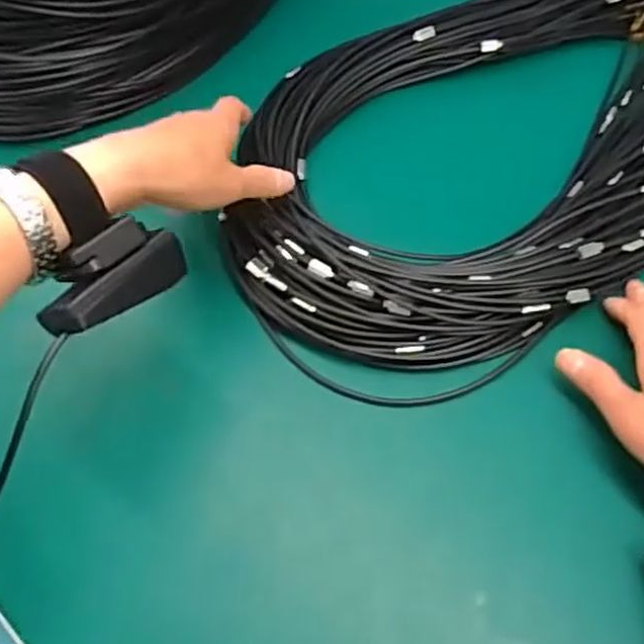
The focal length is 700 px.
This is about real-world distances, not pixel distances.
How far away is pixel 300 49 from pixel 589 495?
1.802ft

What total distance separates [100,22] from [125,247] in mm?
255

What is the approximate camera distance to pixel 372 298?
427 millimetres

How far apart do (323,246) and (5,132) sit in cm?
28.5

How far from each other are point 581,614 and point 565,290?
0.184m

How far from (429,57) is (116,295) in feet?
1.133

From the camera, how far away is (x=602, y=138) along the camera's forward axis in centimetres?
52.5

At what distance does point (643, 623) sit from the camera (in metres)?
0.360

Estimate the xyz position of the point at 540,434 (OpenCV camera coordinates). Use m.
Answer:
(0.129, 0.064, 0.413)

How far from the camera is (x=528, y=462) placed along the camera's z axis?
410 millimetres

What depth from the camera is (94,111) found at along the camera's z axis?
0.555 m

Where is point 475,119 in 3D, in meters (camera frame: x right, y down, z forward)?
(0.135, -0.178, 0.596)

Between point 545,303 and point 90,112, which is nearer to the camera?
point 545,303

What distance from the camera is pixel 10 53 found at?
1.610 ft

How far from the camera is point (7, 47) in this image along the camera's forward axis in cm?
48.6

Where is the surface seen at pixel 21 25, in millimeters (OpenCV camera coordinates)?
(-204, -205, 479)

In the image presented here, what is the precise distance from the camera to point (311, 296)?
1.439 feet

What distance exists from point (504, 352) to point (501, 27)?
287 millimetres

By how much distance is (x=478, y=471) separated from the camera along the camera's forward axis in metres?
0.416
